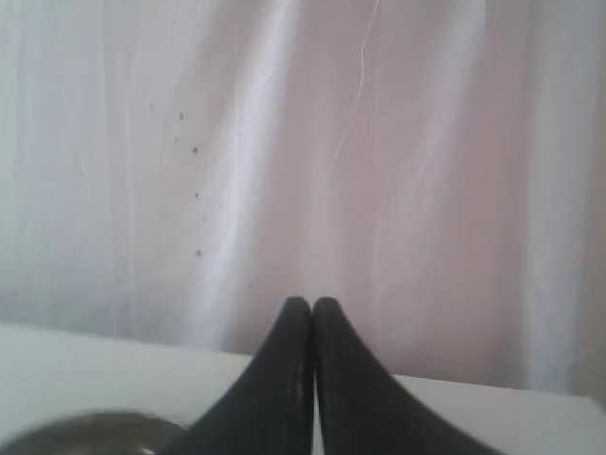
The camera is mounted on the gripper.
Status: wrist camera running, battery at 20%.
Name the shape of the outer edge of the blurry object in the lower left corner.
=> Rounded, like a curve
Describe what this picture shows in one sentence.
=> A dark, pointed gripper reaches in from the bottom of the view, with a blurry dark rounded object at the lower left on a pale surface and a whitish, creased sheet hanging behind.
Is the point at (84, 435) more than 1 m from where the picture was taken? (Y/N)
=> N
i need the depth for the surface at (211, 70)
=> approx. 0.827 m
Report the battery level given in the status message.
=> 20%
